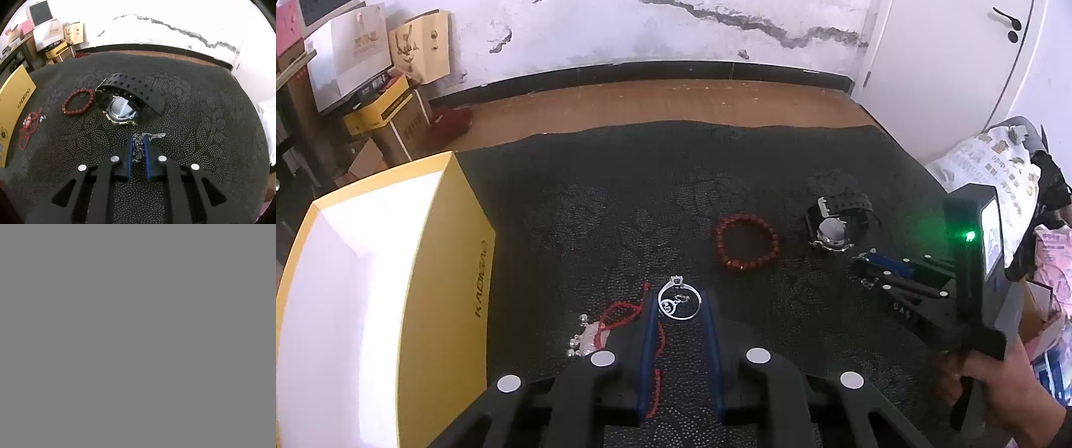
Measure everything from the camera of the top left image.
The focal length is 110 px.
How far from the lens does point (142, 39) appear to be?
1132mm

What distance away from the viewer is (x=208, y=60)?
1.113 meters

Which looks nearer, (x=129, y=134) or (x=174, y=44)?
(x=129, y=134)

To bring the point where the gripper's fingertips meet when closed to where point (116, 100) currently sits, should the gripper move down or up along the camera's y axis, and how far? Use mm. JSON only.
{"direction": "up", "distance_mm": 54}

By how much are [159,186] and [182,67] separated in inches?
9.53

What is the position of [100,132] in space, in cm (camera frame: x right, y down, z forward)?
(-5.1, 2.6, 13.3)

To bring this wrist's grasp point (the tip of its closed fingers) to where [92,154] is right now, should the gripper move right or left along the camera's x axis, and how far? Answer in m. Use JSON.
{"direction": "left", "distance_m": 0.059}

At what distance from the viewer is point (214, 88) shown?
0.179m

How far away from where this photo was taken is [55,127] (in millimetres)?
138

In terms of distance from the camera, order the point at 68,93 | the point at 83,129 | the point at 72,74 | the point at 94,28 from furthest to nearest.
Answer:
the point at 94,28 → the point at 72,74 → the point at 68,93 → the point at 83,129

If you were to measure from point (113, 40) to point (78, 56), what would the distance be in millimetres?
536

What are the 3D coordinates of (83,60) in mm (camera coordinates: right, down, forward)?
(-175, -167, 269)

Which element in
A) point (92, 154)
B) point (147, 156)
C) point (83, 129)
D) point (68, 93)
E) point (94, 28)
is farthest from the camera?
point (94, 28)

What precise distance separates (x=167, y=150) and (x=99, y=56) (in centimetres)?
30.5

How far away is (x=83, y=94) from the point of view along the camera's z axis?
17.7cm

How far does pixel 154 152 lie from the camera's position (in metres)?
0.090

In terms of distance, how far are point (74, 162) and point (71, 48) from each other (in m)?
1.612

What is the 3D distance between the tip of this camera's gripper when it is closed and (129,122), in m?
0.028

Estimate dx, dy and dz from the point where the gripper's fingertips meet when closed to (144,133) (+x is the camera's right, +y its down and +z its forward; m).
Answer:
(0.005, -0.011, 0.001)

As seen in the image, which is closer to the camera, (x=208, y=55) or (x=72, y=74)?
(x=72, y=74)

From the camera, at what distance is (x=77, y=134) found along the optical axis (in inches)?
5.16

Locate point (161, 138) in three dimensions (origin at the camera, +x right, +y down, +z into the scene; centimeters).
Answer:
(2.8, 3.2, 12.6)

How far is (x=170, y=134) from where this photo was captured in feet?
0.421

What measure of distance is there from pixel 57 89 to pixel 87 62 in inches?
4.68

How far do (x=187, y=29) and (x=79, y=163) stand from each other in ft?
4.891

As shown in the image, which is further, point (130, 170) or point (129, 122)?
point (129, 122)

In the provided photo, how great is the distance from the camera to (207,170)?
9.6 cm
